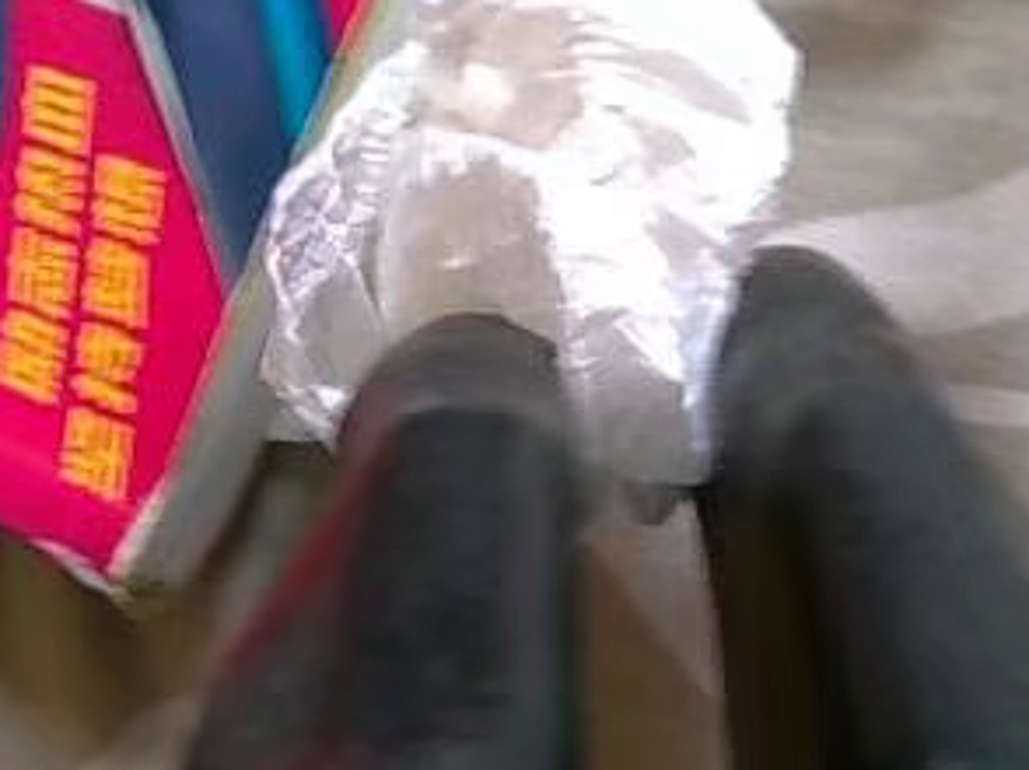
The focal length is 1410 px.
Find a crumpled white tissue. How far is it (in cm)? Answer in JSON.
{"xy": [530, 159], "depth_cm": 10.6}
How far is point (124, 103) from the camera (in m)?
0.126
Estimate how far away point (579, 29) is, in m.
0.113
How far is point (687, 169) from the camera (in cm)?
10.7
